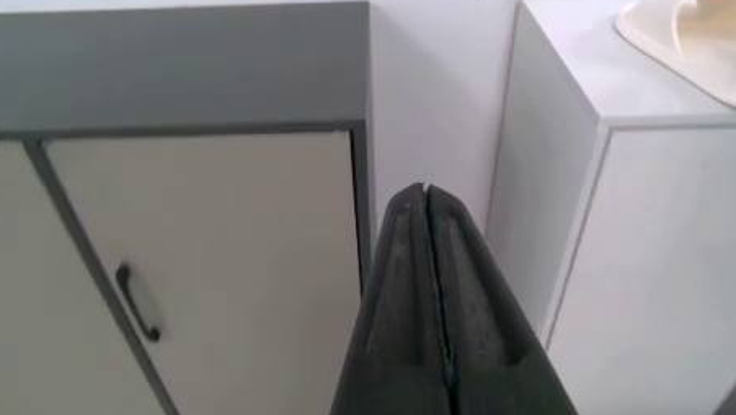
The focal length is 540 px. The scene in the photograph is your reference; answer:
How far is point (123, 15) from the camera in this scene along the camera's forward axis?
667mm

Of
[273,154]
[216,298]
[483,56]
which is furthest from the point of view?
[483,56]

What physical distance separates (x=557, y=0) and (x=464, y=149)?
0.25m

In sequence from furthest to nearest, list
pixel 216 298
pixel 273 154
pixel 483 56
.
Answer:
pixel 483 56
pixel 216 298
pixel 273 154

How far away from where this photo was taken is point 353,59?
53.8 centimetres

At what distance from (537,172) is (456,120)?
0.21m

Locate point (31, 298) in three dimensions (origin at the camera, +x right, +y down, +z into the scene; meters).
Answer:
(-0.363, 0.098, 0.575)

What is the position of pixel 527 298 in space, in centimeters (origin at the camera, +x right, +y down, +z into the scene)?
(20.5, 11.7, 67.7)

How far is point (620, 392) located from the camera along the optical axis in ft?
2.37

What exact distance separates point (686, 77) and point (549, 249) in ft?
0.71

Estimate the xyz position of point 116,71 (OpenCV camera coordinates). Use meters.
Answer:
(-0.246, -0.133, 0.530)

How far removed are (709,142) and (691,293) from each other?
209mm

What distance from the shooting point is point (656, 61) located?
52.9 centimetres

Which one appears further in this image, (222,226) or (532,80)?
(532,80)

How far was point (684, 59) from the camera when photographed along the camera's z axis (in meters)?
0.50

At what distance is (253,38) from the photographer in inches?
23.23

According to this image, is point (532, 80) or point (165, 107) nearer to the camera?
point (165, 107)

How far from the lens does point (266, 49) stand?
56.3 cm

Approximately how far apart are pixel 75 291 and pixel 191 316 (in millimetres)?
121

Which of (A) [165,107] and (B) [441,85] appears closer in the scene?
(A) [165,107]

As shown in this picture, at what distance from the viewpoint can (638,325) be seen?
0.62 meters

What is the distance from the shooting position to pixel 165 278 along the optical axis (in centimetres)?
55.2

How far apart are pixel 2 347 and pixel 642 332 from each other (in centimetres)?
76.8
